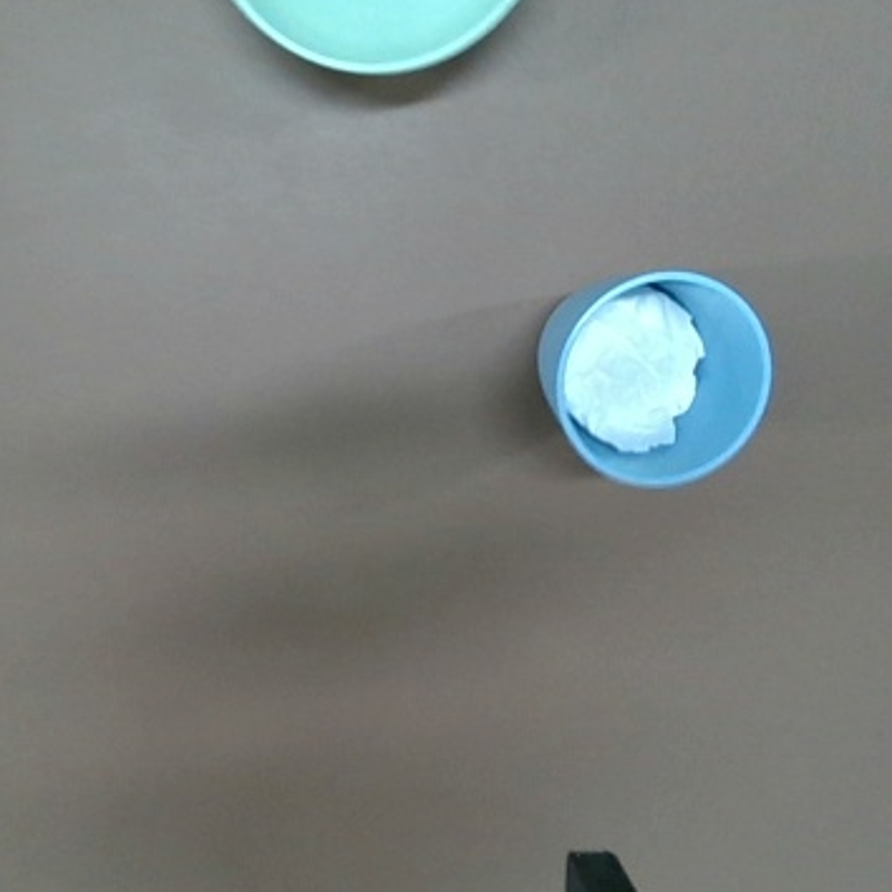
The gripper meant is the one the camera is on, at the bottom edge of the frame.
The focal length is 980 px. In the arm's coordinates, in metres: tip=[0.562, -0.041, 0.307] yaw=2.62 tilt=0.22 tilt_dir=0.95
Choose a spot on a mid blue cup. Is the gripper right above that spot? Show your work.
Mid blue cup: at (719, 424)
Going straight down, the gripper lands at: (333, 436)
Gap right in the image: about 0.156 m
Gap up in the image: about 0.021 m
Image right, in the arm's axes = (cos(yaw), sin(yaw)) = (cos(2.62), sin(2.62)) = (-0.867, 0.498)
Image up, in the arm's axes = (-sin(yaw), cos(yaw)) = (-0.498, -0.867)
Move = gap right * image right + gap up * image up = 0.156 * (-0.867, 0.498) + 0.021 * (-0.498, -0.867) = (-0.146, 0.059) m
New position = tip + move = (0.562, -0.041) + (-0.146, 0.059) = (0.416, 0.018) m
Distance to move = sqrt((-0.146)^2 + 0.059^2) = 0.157 m
Lined up (within 0.02 m)? 0.157 >= 0.02, so no
